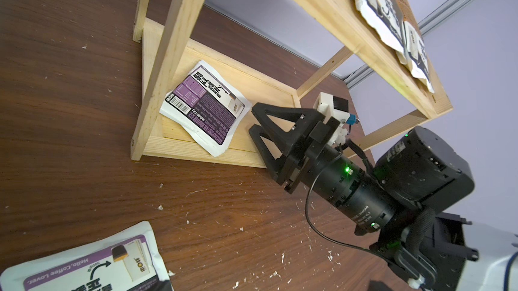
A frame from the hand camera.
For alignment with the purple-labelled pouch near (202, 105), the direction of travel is left.
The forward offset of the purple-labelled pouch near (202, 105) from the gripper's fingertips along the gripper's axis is 19.8 centimetres.
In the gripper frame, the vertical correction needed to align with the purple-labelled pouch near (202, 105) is 3.6 centimetres up.
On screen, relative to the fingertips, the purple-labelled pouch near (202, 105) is higher.
